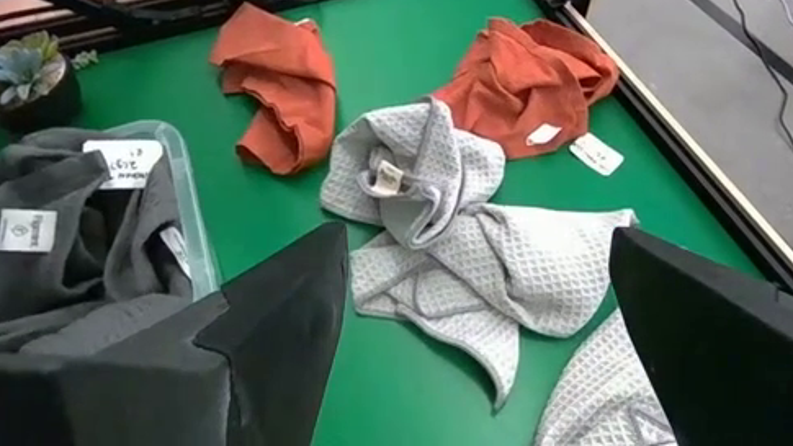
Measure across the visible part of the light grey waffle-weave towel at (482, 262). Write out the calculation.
True span: about 26.5 cm
Edge pixels: (329, 174), (585, 322)
Apparent span = sqrt((585 - 329)^2 + (322 - 174)^2) = 296 px
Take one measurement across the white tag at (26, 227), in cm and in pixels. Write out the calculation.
True span: about 2.4 cm
Edge pixels: (25, 250), (27, 211)
Apparent span = sqrt((27 - 25)^2 + (250 - 211)^2) = 39 px
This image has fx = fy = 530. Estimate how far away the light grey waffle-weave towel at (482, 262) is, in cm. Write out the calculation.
Depth = focal length * true span / apparent span = 530 * 26.5 / 296 = 47.4 cm
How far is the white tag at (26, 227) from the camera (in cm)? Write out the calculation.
Depth = focal length * true span / apparent span = 530 * 2.4 / 39 = 32.6 cm
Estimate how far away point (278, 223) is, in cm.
51.3
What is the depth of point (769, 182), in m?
1.62
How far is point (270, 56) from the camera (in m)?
0.60
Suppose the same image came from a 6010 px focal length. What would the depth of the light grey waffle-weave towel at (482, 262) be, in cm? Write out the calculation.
Depth = focal length * true span / apparent span = 6010 * 26.5 / 296 = 538.1 cm
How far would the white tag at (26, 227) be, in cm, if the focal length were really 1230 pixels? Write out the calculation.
Depth = focal length * true span / apparent span = 1230 * 2.4 / 39 = 75.7 cm
